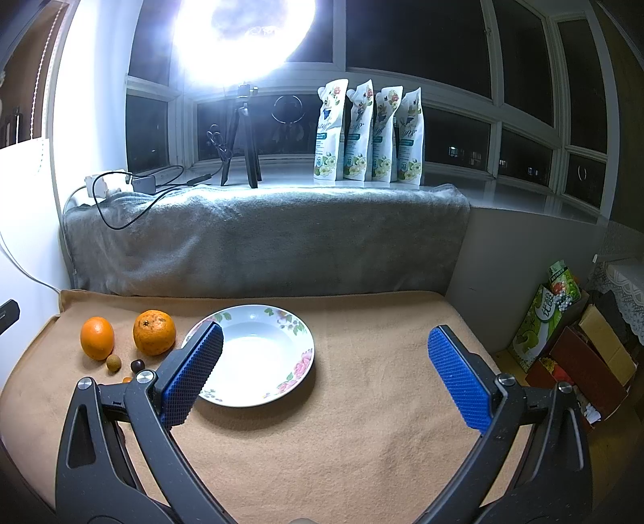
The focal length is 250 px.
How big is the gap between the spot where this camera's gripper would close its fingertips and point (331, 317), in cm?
25.8

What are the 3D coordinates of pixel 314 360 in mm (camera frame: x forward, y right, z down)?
(307, -12, 140)

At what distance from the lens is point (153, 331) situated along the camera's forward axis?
0.895 feet

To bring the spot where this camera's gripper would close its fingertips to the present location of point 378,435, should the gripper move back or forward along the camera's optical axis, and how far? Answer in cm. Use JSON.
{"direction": "forward", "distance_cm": 7.8}

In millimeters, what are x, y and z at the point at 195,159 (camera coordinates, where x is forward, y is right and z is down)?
(995, -604, -446)

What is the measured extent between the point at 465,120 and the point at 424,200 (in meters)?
1.034

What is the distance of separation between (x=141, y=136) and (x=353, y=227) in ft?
2.955

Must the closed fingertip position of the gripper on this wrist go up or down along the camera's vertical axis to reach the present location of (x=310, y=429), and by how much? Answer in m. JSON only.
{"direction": "down", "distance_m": 0.150}

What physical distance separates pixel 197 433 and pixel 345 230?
0.340 meters

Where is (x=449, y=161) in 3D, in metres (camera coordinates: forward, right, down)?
(1.089, 0.641, -0.474)

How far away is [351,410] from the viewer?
0.239 m

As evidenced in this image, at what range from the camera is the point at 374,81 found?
34.45 inches

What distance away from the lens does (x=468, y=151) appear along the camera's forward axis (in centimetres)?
106.4

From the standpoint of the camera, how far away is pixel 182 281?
361 mm

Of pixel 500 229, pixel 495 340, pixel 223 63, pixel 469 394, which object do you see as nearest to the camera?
pixel 469 394

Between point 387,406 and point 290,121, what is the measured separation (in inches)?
43.30

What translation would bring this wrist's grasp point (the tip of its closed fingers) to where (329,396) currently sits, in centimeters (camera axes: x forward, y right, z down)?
(12.7, 0.5, 13.0)

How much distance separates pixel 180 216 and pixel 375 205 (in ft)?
0.990

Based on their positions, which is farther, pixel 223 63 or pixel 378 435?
pixel 223 63

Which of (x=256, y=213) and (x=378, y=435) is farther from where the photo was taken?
(x=256, y=213)

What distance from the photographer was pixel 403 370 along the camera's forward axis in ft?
0.947

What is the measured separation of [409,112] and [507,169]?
107.5 centimetres

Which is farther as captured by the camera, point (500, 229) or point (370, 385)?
point (500, 229)

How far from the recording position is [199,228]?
33.9 centimetres

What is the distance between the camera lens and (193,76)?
780mm

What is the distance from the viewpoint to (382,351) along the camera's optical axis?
0.321m

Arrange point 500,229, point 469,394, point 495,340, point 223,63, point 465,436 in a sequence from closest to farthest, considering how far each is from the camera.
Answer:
point 469,394 → point 465,436 → point 223,63 → point 500,229 → point 495,340
